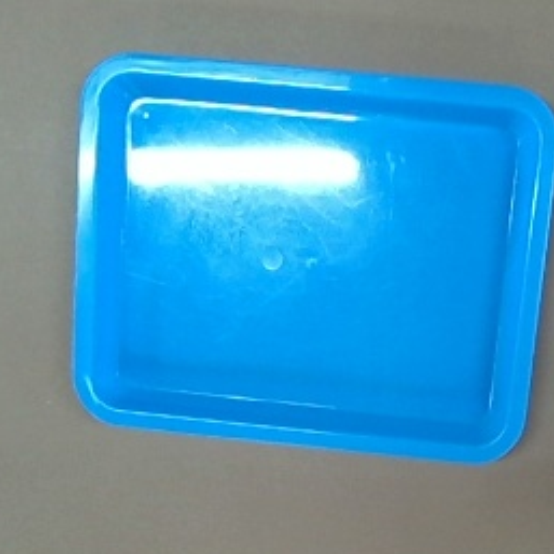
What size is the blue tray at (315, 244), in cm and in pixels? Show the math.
Real size ~ 33.3 cm
Opposite edges: (78, 236), (542, 279)
Size in pixels = sqrt((542 - 78)**2 + (279 - 236)**2) = 466 px
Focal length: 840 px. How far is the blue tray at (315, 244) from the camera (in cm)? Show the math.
Depth = focal length * real size / size in pixels = 840 * 33.3 / 466 = 60.0 cm
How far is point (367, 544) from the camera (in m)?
0.65
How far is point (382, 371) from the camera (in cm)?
62.9
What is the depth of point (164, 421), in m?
0.62
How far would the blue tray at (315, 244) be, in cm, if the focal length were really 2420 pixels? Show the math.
Depth = focal length * real size / size in pixels = 2420 * 33.3 / 466 = 172.9 cm
